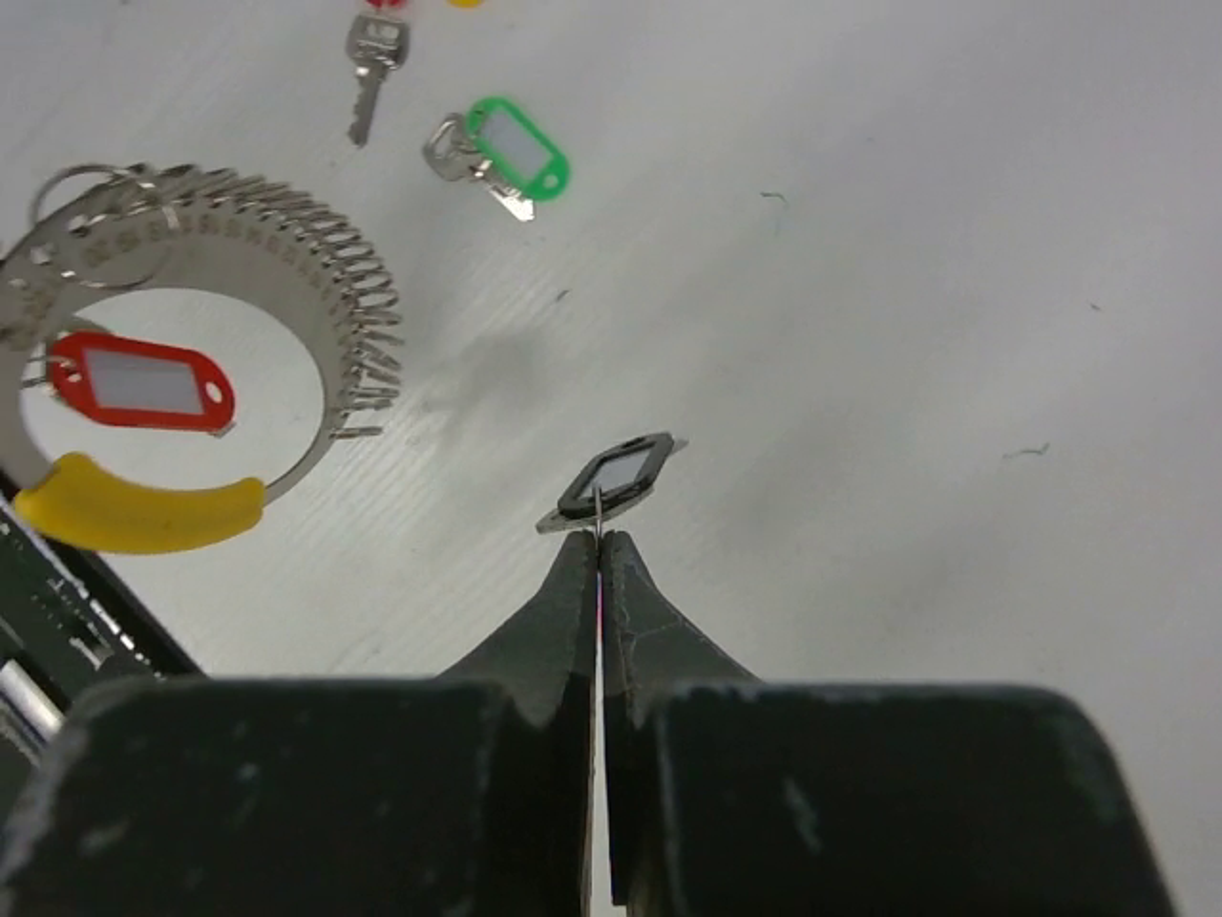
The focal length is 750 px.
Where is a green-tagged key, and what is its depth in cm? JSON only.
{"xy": [501, 149], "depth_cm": 29.4}
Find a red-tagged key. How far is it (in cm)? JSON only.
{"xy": [138, 383], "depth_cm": 16.2}
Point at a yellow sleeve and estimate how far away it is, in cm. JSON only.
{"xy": [144, 509], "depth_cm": 17.2}
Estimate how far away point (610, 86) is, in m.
0.289
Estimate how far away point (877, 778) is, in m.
0.032
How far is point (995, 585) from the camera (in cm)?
28.0
